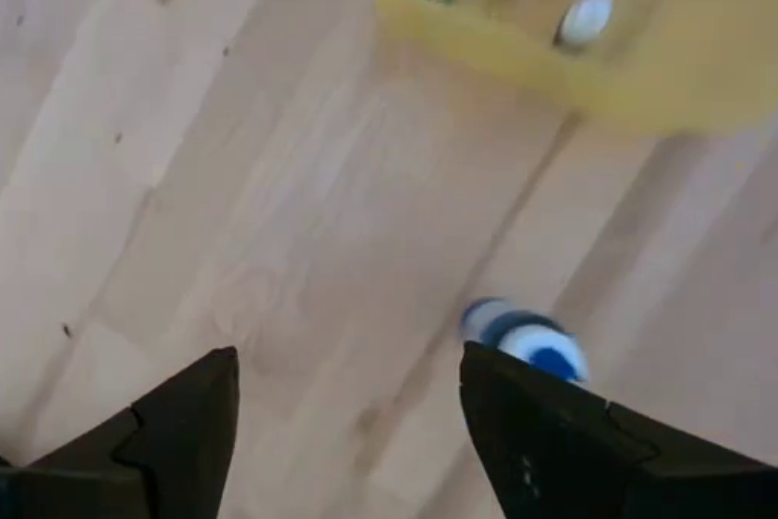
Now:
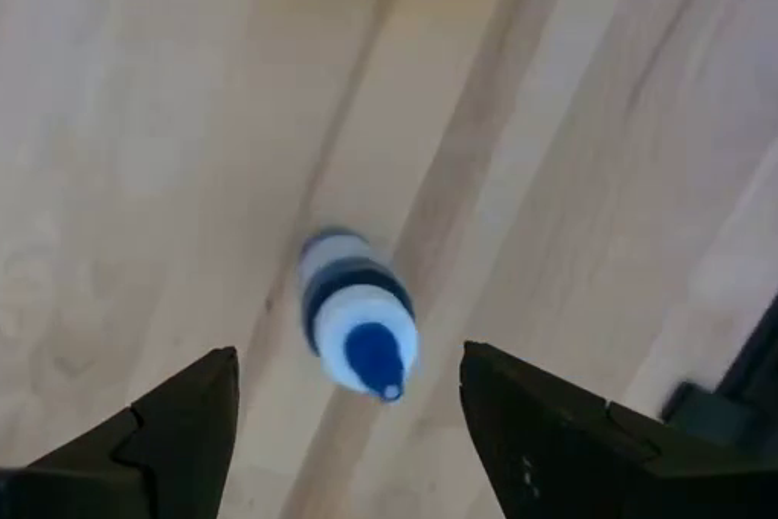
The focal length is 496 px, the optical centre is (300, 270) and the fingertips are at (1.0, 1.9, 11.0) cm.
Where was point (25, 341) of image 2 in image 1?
[237, 338]
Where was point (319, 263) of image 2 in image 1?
[490, 314]
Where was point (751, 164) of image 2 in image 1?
out of view
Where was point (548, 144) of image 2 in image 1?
[692, 257]
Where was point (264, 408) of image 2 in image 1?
[411, 433]
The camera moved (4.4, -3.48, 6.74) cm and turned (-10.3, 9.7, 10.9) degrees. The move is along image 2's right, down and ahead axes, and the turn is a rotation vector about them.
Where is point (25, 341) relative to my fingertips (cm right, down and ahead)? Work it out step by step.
In image 1: (237, 338)
Lens distortion: small
Corrected for the turn = (237, 338) rotated by (10.3, -9.7, -10.9) degrees = (156, 269)
Shift in x = 156 - 25 = 131 px
Pixels from centre = 156 - 300 = -144 px
Depth = (focal length · move right - pixels from centre · move ahead) / shift = (496 · 4.4 - (-144) · 6.74) / 131 = (2182.4 - (-970.56)) / 131 = 3152.96 / 131 = 24.1 cm
Right of the camera = (x - centre x) · depth / focal length = (25 - 300) · 24.1 / 496 = -13.4 cm
Down from the camera = (y - centre y) · depth / focal length = (341 - 270) · 24.1 / 496 = 3.4 cm
Offset = (right, down, depth) - fingertips = (-13.4, 3.4, 24.1) - (1.0, 1.9, 11.0) = (-14.4, 1.5, 13.1) cm
Would closing now pinch that exact spot? no
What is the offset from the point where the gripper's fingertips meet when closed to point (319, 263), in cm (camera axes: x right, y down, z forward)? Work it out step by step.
In image 1: (490, 314)
Lens distortion: small
Corrected for the turn = (490, 314) rotated by (10.3, -9.7, -10.9) degrees = (396, 197)
Shift in x = 396 - 319 = 77 px
Pixels from centre = 396 - 300 = 96 px
Depth = (focal length · move right - pixels from centre · move ahead) / shift = (496 · 4.4 - 96 · 6.74) / 77 = (2182.4 - 647.04) / 77 = 1535.36 / 77 = 19.9 cm
Right of the camera = (x - centre x) · depth / focal length = (319 - 300) · 19.9 / 496 = 0.8 cm
Down from the camera = (y - centre y) · depth / focal length = (263 - 270) · 19.9 / 496 = -0.3 cm
Offset = (right, down, depth) - fingertips = (0.8, -0.3, 19.9) - (1.0, 1.9, 11.0) = (-0.2, -2.2, 8.9) cm
Would closing now pinch that exact spot? no
